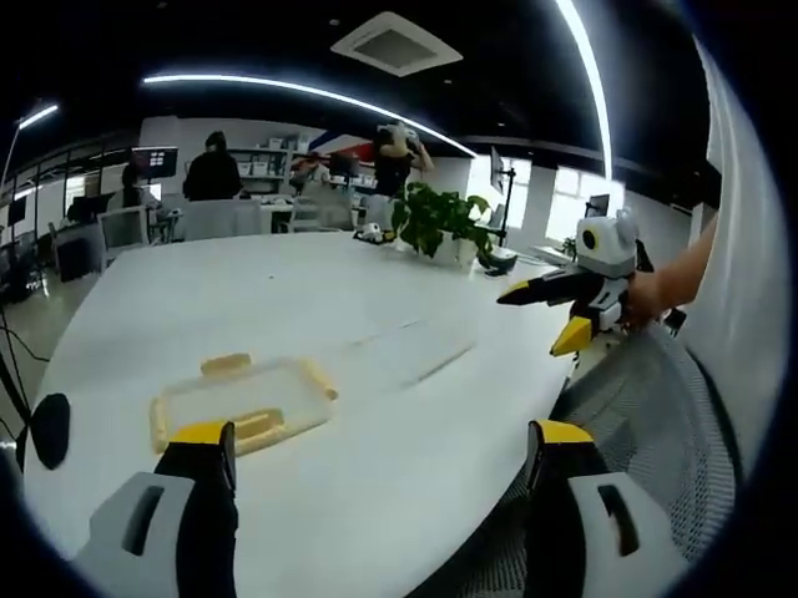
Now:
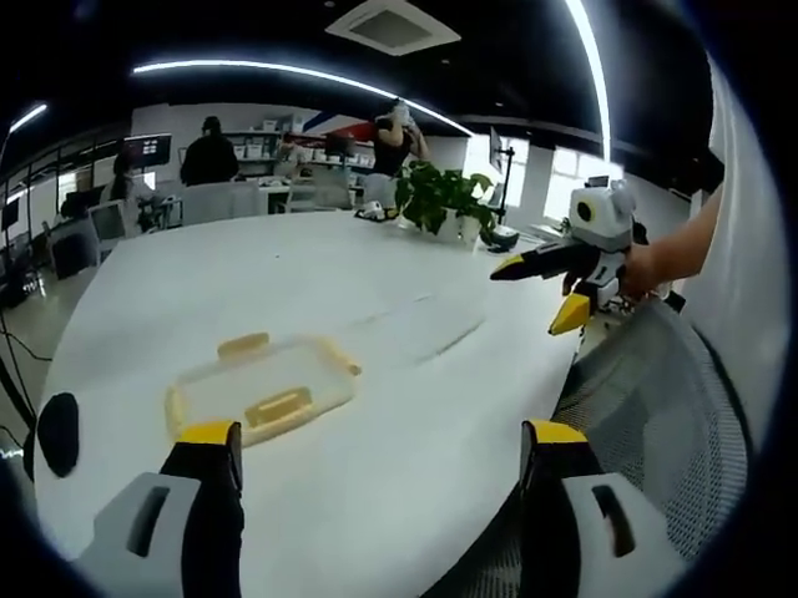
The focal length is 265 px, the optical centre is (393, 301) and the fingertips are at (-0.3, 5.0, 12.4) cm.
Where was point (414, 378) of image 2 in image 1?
[393, 403]
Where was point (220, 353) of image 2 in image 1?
[203, 370]
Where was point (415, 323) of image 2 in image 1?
[402, 348]
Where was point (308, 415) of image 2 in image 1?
[281, 435]
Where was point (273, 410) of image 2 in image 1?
[245, 428]
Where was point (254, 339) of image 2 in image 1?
[236, 359]
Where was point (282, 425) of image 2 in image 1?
[255, 443]
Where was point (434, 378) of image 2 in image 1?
[414, 404]
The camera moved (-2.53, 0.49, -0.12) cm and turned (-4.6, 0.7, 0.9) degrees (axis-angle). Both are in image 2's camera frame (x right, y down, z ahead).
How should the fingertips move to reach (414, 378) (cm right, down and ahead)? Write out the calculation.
Same point in image 1: (393, 403)
Lens distortion: small
With the camera's turn undone = (393, 403) rotated by (4.6, -0.7, -0.9) degrees = (391, 379)
Shift in x = 391 − 414 = -23 px
Pixels from centre = 391 − 393 = -2 px
Depth = (focal length × move right − pixels from centre × move ahead) / shift = (265 × (-2.53) − (-2) × (-0.12)) / (-23) = (-670.45 − 0.24) / (-23) = -670.69 / (-23) = 29.2 cm
Right of the camera ≈ 2.4 cm
Down from the camera ≈ 8.6 cm
Offset = (right, down, depth) − fingertips = (2.4, 8.6, 29.2) − (-0.3, 5.0, 12.4) = (2.7, 3.6, 16.8) cm
Would closing now pinch that exact spot? no
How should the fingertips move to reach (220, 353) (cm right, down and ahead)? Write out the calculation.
Same point in image 1: (203, 370)
Lens distortion: too large to triangulate
Estimated depth ≈ 22.2 cm
Right of the camera ≈ -17.5 cm
Down from the camera ≈ 5.2 cm
Offset = (right, down, depth) − fingertips = (-17.5, 5.2, 22.2) − (-0.3, 5.0, 12.4) = (-17.2, 0.2, 9.8) cm
Would closing now pinch that exact spot? no
